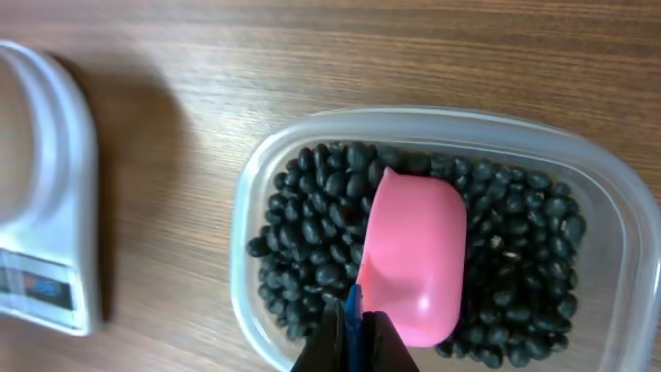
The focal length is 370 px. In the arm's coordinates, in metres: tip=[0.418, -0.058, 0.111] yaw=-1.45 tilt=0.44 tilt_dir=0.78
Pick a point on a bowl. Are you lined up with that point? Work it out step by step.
Bowl: at (604, 177)
Going straight down, the gripper lands at: (355, 329)
Gap right in the picture: about 0.070 m
Gap up in the picture: about 0.040 m
Picture right, in the arm's axes = (cos(yaw), sin(yaw)) = (cos(-1.45), sin(-1.45)) = (0.121, -0.993)
Picture up, in the arm's axes = (-sin(yaw), cos(yaw)) = (0.993, 0.121)
Move = gap right * picture right + gap up * picture up = 0.070 * (0.121, -0.993) + 0.040 * (0.993, 0.121) = (0.048, -0.065) m
New position = tip + move = (0.418, -0.058) + (0.048, -0.065) = (0.466, -0.123) m
Length of the move = sqrt(0.048^2 + (-0.065)^2) = 0.081 m
Lined up (within 0.02 m)? 0.081 >= 0.02, so no
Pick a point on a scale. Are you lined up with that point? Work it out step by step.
Scale: at (48, 143)
Going straight down, the gripper lands at: (355, 329)
Gap right in the picture: about -0.245 m
Gap up in the picture: about 0.056 m
Picture right, in the arm's axes = (cos(yaw), sin(yaw)) = (cos(-1.45), sin(-1.45)) = (0.121, -0.993)
Picture up, in the arm's axes = (-sin(yaw), cos(yaw)) = (0.993, 0.121)
Move = gap right * picture right + gap up * picture up = -0.245 * (0.121, -0.993) + 0.056 * (0.993, 0.121) = (0.026, 0.250) m
New position = tip + move = (0.418, -0.058) + (0.026, 0.250) = (0.444, 0.192) m
Length of the move = sqrt(0.026^2 + 0.250^2) = 0.251 m
Lined up (within 0.02 m)? 0.251 >= 0.02, so no
